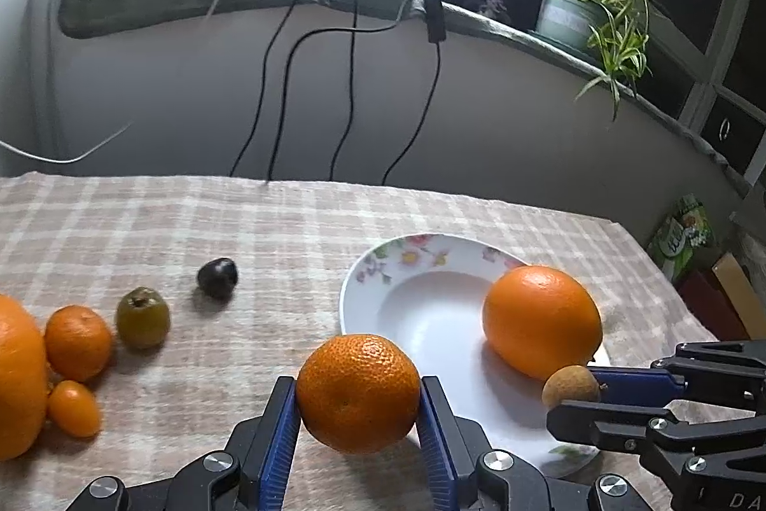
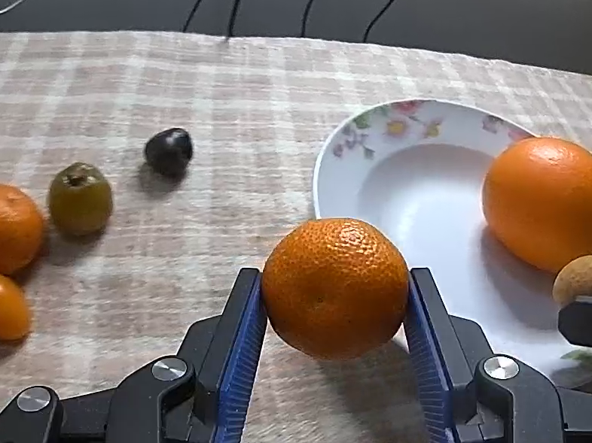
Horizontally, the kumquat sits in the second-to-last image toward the left.
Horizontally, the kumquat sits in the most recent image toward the left.
